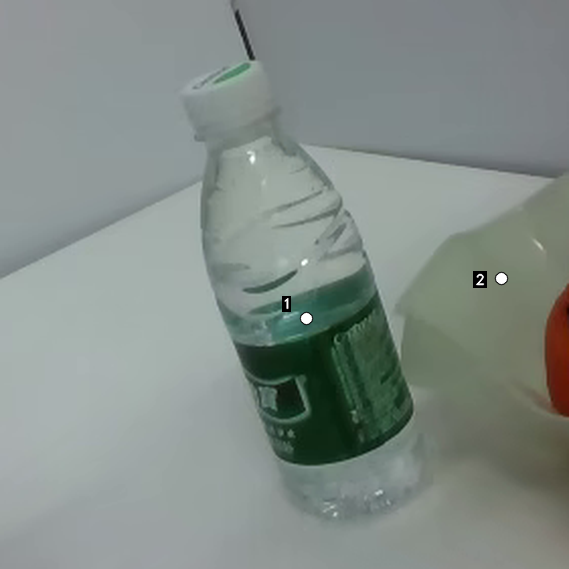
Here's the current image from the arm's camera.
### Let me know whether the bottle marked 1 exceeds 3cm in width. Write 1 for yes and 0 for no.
1

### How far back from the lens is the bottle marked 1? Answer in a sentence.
The bottle marked 1 is at a depth of 44.2cm.

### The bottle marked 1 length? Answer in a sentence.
The span of the bottle marked 1 along its longest direction is 17.7cm.

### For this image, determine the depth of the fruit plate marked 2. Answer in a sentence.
The range from the camera to the fruit plate marked 2 is 54.1cm.

